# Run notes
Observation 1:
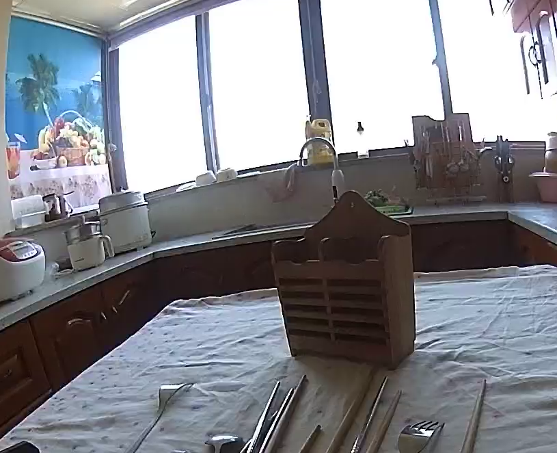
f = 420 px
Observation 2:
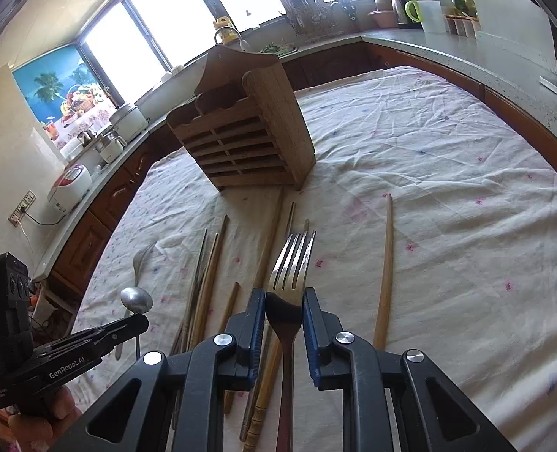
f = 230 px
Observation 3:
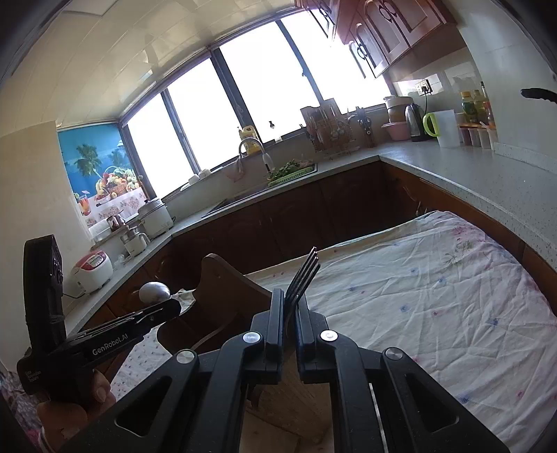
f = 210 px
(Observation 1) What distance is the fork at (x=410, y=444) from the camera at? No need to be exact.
1 foot
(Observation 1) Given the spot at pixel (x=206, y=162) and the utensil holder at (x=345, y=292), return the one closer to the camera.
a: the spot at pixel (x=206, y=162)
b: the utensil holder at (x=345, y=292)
b
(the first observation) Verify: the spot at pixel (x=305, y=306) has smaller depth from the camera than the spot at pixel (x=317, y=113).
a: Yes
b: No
a
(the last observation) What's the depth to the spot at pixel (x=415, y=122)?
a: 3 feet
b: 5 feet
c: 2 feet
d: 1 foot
a
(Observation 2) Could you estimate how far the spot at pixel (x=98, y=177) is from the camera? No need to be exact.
4 feet
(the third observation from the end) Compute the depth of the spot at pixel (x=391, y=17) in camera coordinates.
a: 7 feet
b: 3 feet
a
